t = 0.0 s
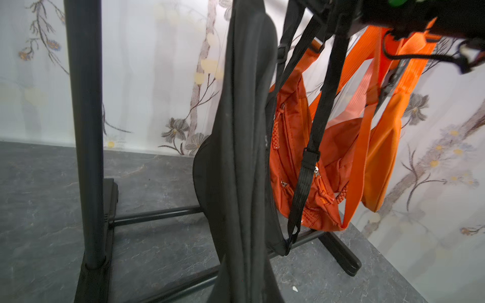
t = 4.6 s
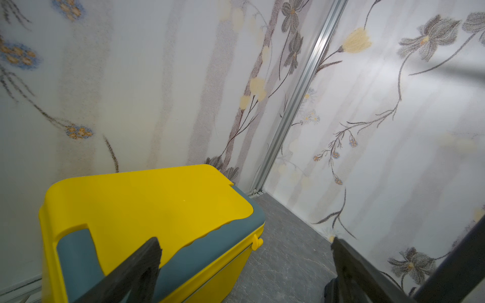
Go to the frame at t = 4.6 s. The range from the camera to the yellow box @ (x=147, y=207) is 0.167 m.
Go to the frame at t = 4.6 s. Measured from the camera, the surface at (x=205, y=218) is 0.185 m away.
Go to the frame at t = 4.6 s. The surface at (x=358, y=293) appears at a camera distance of 0.077 m.
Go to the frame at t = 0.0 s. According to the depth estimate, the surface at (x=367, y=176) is 0.375 m from the camera.
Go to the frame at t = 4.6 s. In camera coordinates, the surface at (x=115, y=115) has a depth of 0.237 m.
